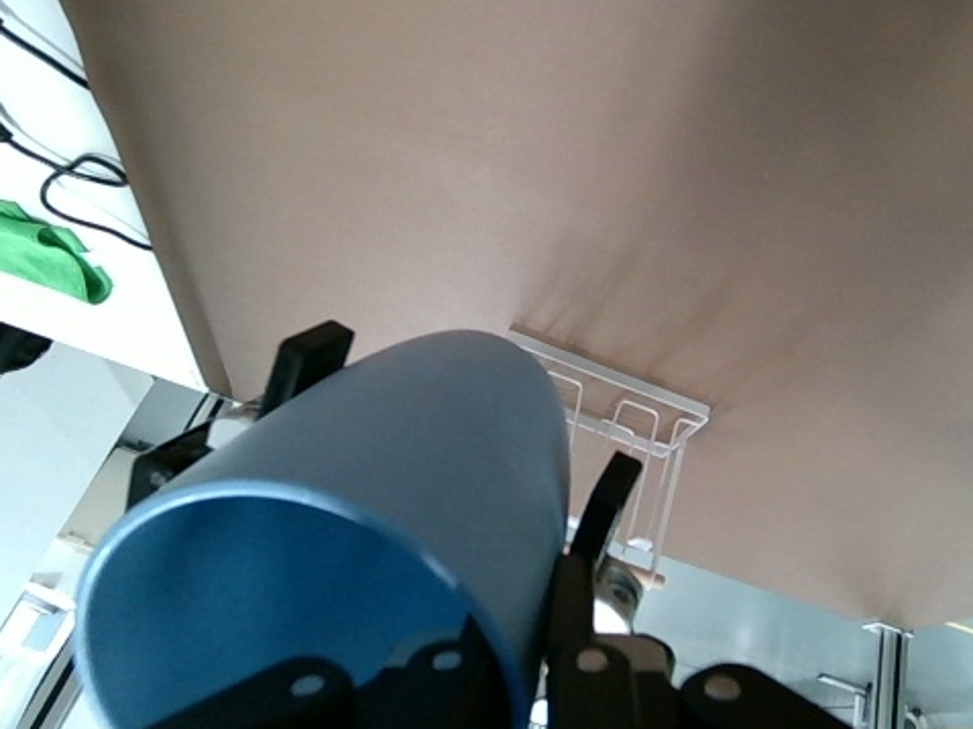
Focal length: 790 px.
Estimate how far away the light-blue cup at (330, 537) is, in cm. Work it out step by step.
Actual span ≈ 7.2 cm
Edges: (136, 507), (550, 573)
Apparent span = sqrt((550 - 136)^2 + (573 - 507)^2) = 419 px
Depth = focal length * actual span / apparent span = 790 * 7.2 / 419 = 13.6 cm
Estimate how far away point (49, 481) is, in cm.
261.1
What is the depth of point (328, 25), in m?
0.518
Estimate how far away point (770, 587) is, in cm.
131.0
